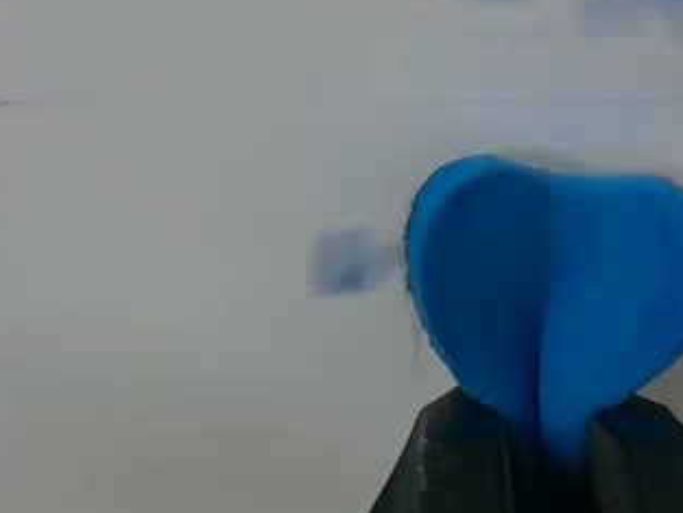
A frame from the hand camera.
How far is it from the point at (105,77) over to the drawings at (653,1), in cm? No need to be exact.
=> 6
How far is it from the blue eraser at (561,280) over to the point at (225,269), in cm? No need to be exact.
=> 4
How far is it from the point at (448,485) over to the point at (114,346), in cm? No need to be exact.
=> 6
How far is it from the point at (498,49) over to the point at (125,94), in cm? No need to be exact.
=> 4
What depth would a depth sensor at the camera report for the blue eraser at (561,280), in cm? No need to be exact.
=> 9
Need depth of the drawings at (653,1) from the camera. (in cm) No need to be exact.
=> 9
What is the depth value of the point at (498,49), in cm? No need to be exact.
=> 9
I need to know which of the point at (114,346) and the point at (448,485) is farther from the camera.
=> point at (114,346)
